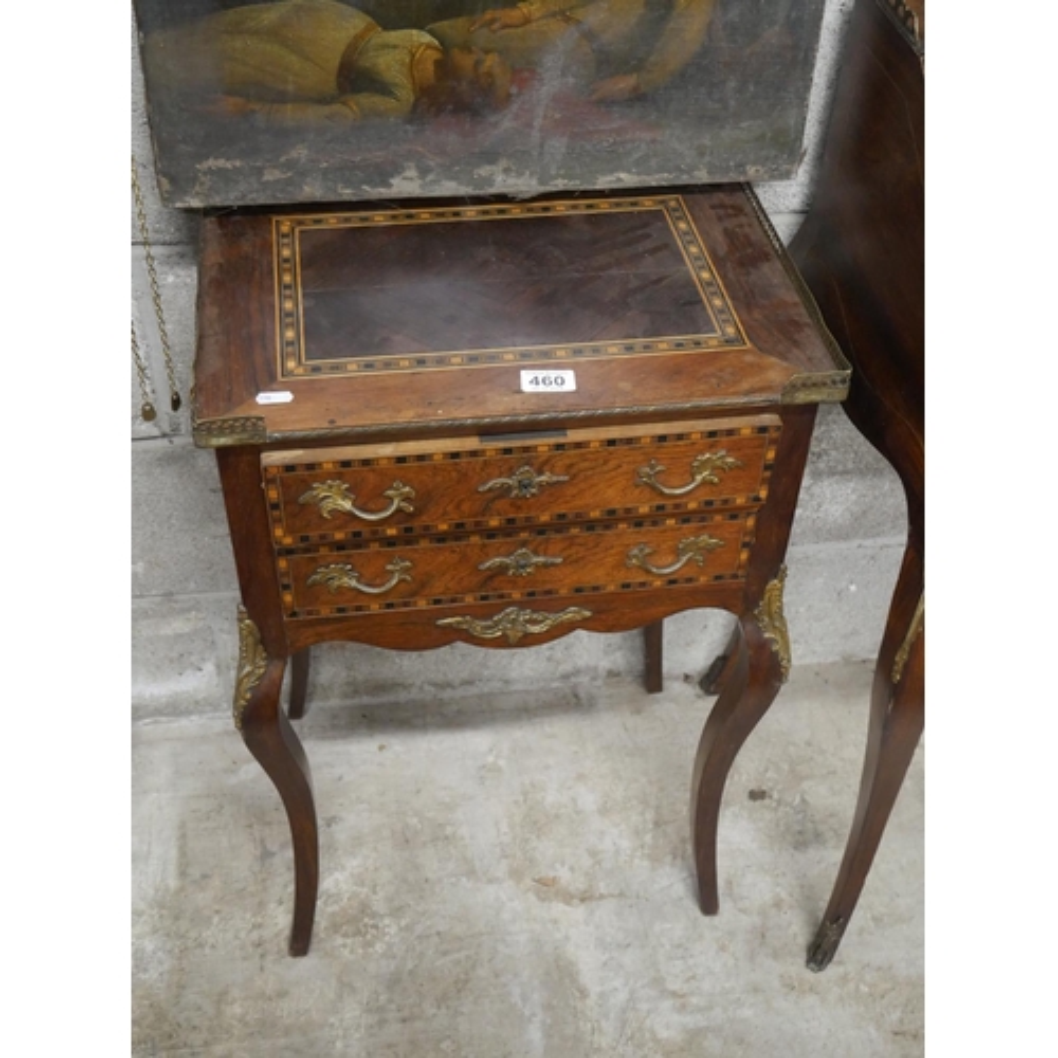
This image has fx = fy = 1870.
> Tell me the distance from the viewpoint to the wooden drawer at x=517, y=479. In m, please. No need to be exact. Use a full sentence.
Seen from the camera, the wooden drawer at x=517, y=479 lies at a depth of 1.36 metres.
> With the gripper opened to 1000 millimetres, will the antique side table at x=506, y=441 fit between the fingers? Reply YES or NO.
YES.
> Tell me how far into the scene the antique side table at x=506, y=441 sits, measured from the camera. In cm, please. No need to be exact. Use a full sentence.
The estimated depth of the antique side table at x=506, y=441 from the camera is 134 centimetres.
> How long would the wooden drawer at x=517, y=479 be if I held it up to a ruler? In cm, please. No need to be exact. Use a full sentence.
The real-world length of the wooden drawer at x=517, y=479 comes to approximately 36 centimetres.
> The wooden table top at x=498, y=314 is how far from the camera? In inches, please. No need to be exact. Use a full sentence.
The wooden table top at x=498, y=314 has a depth from the camera of 55 inches.
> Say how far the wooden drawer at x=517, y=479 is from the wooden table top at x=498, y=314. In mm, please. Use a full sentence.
In the real scene, the wooden drawer at x=517, y=479 and the wooden table top at x=498, y=314 are separated by 131 millimetres, point to point.
